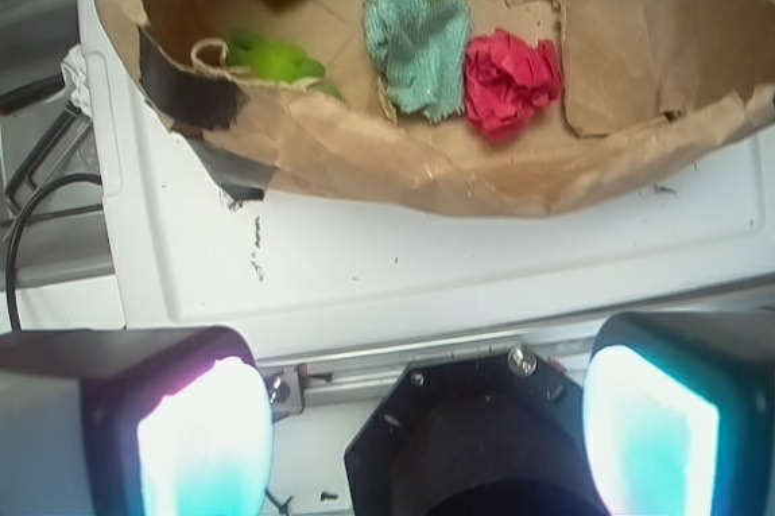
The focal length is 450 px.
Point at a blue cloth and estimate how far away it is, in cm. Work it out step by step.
Location: (415, 37)
Opposite edges: (364, 31), (468, 40)
Size in the image = √((468 - 364)² + (40 - 31)²) = 104 px
Actual size ≈ 5.3 cm
Distance from the camera = focal length × actual size / size in the image = 450 × 5.3 / 104 = 22.9 cm
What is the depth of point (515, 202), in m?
0.127
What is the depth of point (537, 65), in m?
0.205
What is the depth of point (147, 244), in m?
0.267
